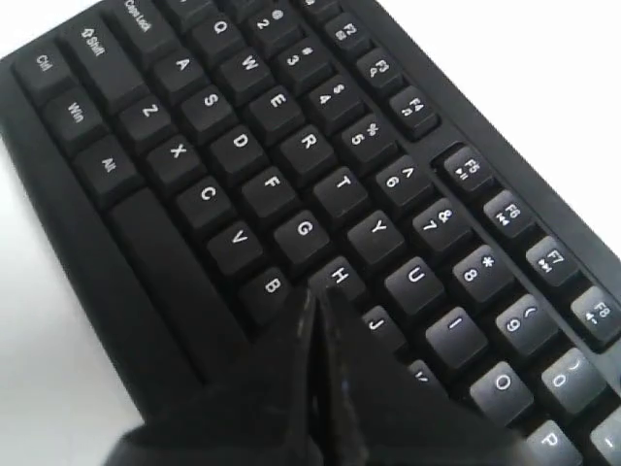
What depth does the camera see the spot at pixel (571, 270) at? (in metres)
I'd estimate 0.144 metres.

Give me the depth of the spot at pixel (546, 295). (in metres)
0.144 metres or so.

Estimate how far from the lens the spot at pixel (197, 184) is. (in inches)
6.2 inches from the camera.

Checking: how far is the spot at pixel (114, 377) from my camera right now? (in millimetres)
Roughly 156 millimetres.

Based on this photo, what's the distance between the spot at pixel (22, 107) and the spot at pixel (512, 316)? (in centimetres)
It comes to 17.8 centimetres.

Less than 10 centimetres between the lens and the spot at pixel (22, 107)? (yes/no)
no

